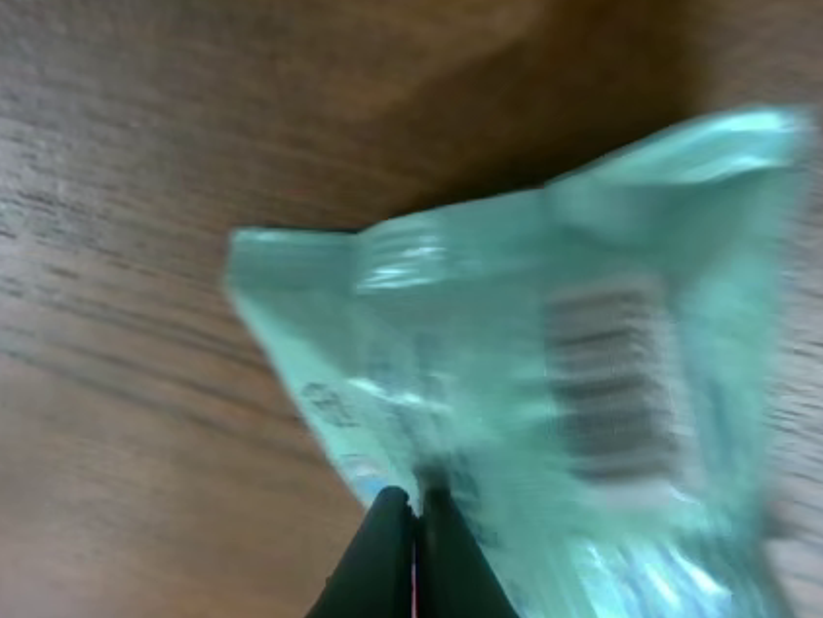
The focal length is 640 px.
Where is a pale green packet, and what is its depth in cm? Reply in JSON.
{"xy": [517, 340], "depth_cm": 10.4}
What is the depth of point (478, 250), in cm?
9.9
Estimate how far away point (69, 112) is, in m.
0.101
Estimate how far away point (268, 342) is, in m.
0.116
